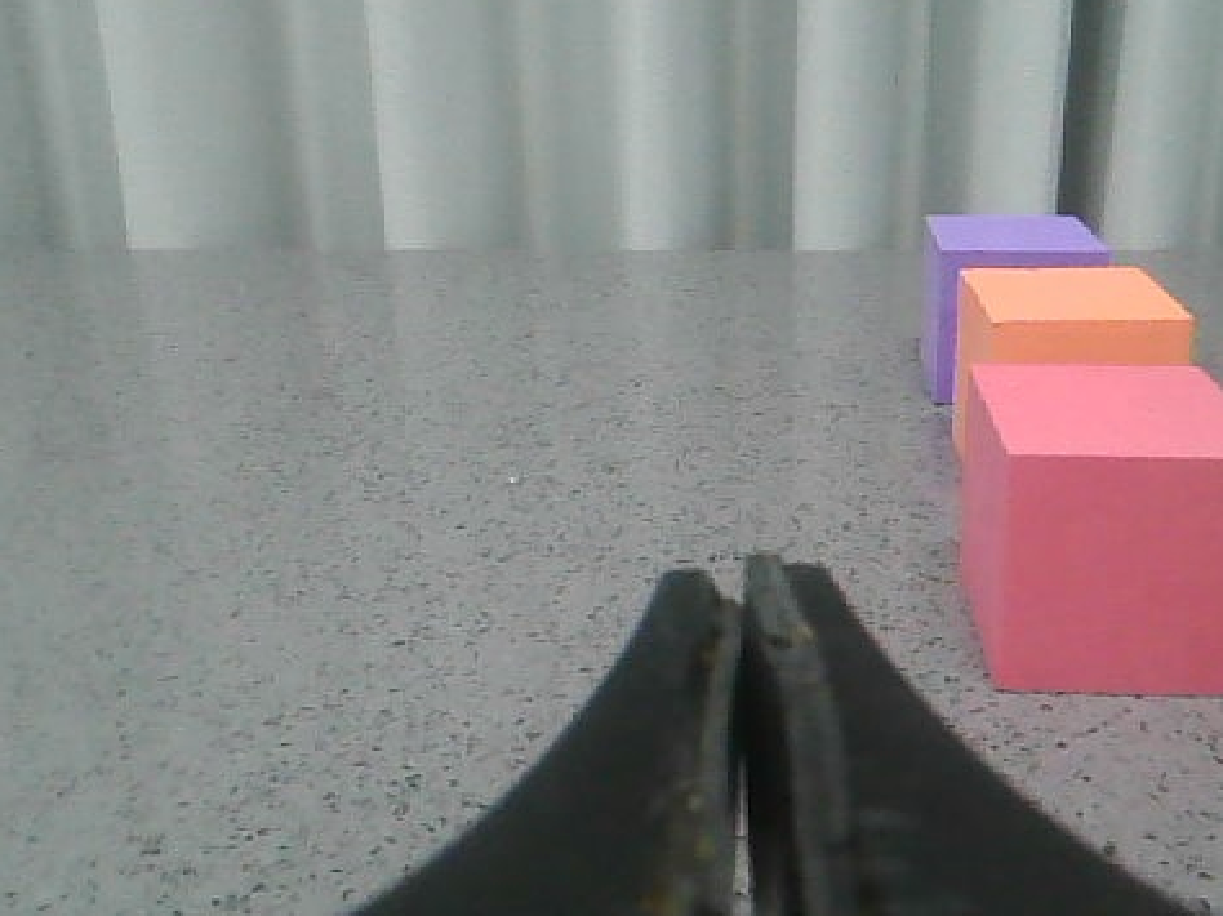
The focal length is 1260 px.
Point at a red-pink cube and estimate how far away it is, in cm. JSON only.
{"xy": [1123, 483], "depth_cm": 27.5}
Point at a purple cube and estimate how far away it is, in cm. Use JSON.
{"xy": [961, 241], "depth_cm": 46.7}
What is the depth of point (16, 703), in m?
0.293
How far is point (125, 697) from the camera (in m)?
0.294
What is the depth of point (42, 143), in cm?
72.5
